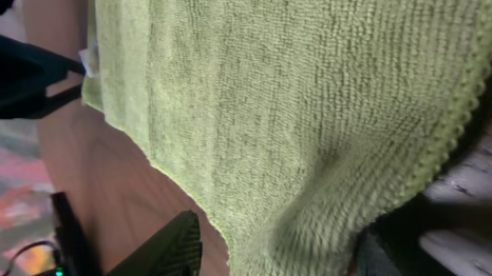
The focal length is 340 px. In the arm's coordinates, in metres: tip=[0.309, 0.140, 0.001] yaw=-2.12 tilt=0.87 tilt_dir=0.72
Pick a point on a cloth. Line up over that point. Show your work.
Cloth: at (298, 36)
Where the gripper would land: (280, 232)
Error right in the image ~ -0.009 m, after correcting for the viewing angle (in raw pixels, the point is right of the landing spot)
Error up in the image ~ 0.054 m
Image right, in the arm's axes = (cos(yaw), sin(yaw)) = (cos(-2.12), sin(-2.12)) = (-0.522, -0.853)
Image up, in the arm's axes = (-sin(yaw), cos(yaw)) = (0.853, -0.522)
Move = error right * image right + error up * image up = -0.009 * (-0.522, -0.853) + 0.054 * (0.853, -0.522) = (0.051, -0.021) m
New position = tip + move = (0.309, 0.140) + (0.051, -0.021) = (0.360, 0.119) m
Length of the move = sqrt(0.051**2 + (-0.021)**2) = 0.055 m
Lined up already (within 0.02 m)? 0.055 >= 0.02, so no
